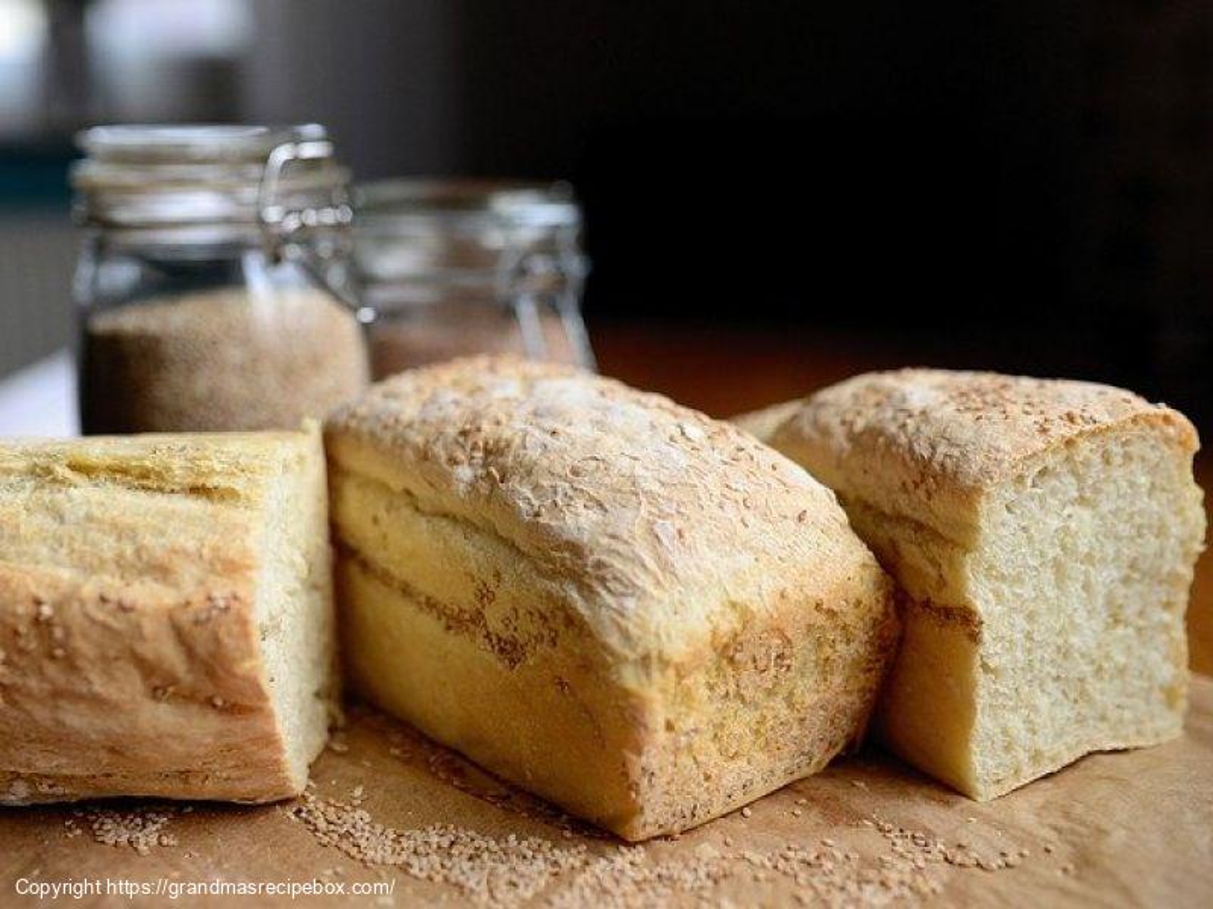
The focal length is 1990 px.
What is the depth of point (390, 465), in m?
0.69
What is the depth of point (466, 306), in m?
0.87
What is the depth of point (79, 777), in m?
0.64
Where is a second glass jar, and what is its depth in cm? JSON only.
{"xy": [470, 271], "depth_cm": 87.3}
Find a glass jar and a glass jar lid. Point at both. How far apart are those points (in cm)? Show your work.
Glass jar: at (214, 279), depth ≈ 78.8 cm
Glass jar lid: at (199, 174), depth ≈ 77.6 cm
Difference in the image plane ≈ 4.0 cm
Depth difference = 78.8 − 77.6 = 1.2 cm
Straight-line distance = √(difference in the image plane² + depth difference²) = √(4.0² + 1.2²) = 4.2 cm
